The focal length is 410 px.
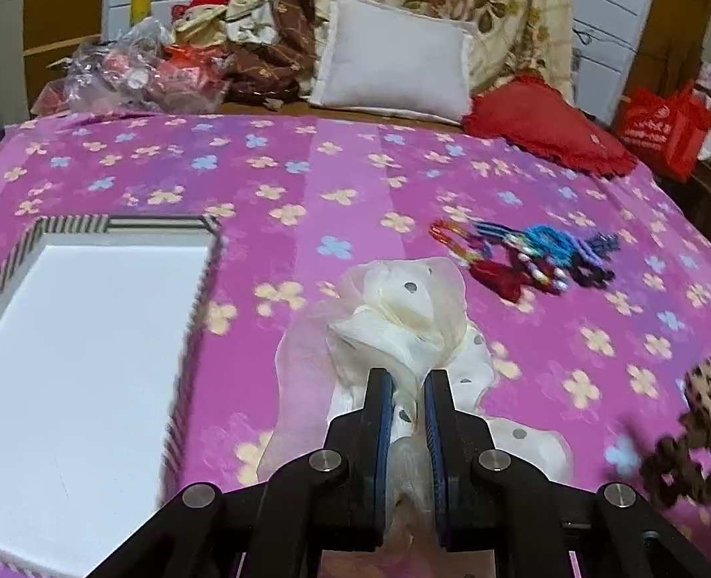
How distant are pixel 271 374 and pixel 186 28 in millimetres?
981

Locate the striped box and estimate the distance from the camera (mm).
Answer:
[192, 317], 277 mm

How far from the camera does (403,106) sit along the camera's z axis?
3.000ft

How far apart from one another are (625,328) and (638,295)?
0.088 m

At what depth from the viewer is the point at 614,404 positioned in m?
0.298

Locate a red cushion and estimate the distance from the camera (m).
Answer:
(550, 131), 0.779 m

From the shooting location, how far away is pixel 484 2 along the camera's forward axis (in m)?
0.910

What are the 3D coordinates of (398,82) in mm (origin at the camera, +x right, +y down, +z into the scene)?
(95, -500, 897)

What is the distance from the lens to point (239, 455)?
24.4 centimetres

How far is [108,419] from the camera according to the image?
0.793ft

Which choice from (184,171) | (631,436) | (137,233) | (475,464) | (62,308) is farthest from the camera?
(184,171)

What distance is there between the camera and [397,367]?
120 millimetres

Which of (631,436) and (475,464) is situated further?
(631,436)

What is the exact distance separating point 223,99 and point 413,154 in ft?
1.714

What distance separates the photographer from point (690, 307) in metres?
0.425

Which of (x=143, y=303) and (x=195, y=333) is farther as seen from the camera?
(x=143, y=303)

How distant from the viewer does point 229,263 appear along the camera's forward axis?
1.262 feet

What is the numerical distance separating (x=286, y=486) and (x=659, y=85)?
1740mm

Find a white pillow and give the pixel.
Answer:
[390, 52]

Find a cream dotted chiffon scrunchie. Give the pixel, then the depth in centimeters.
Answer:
(404, 317), 13.3 centimeters

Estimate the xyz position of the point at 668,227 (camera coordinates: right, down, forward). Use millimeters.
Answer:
(603, -120, 616)
